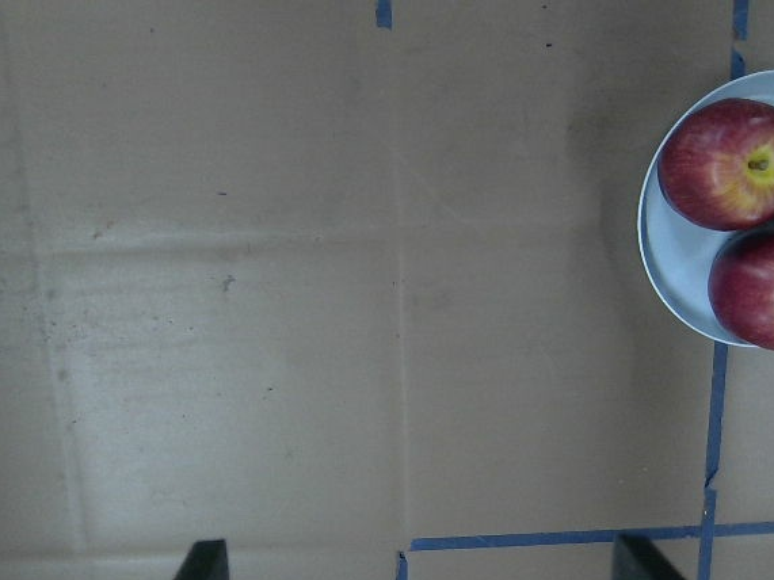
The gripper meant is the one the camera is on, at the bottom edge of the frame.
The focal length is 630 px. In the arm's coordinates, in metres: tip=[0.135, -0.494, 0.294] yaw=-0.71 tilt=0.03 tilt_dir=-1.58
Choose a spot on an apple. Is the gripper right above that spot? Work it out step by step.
Apple: pixel (729, 161)
Spot straight below the gripper: (382, 356)
Error right in the image ~ 0.201 m
Error up in the image ~ 0.123 m
Image right, in the arm's axes = (cos(yaw), sin(yaw)) = (cos(-0.71), sin(-0.71)) = (0.758, -0.652)
Image up, in the arm's axes = (-sin(yaw), cos(yaw)) = (0.652, 0.758)
Move = error right * image right + error up * image up = 0.201 * (0.758, -0.652) + 0.123 * (0.652, 0.758) = (0.233, -0.038) m
Target = tip + move = (0.135, -0.494) + (0.233, -0.038) = (0.368, -0.532) m
Length of the move = sqrt(0.233**2 + (-0.038)**2) = 0.236 m
Lined up (within 0.02 m)? 0.236 >= 0.02, so no
